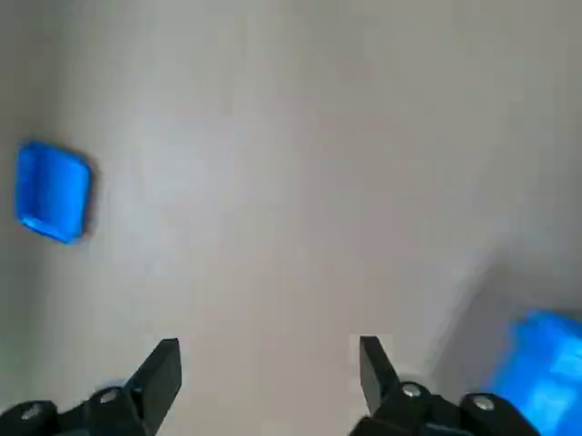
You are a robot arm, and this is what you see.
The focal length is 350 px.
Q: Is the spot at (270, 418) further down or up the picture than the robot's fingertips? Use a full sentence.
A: The spot at (270, 418) is further down in the picture.
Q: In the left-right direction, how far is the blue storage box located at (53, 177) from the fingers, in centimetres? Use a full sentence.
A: Centering the tool tip on the blue storage box located at (53, 177) calls for a sideways translation of 27 centimetres to the left.
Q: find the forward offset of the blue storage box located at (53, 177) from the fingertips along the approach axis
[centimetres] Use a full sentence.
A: In the gripper's forward direction, the gap from the tips to the blue storage box located at (53, 177) measures 25 centimetres.
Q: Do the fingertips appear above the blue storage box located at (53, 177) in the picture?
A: No.
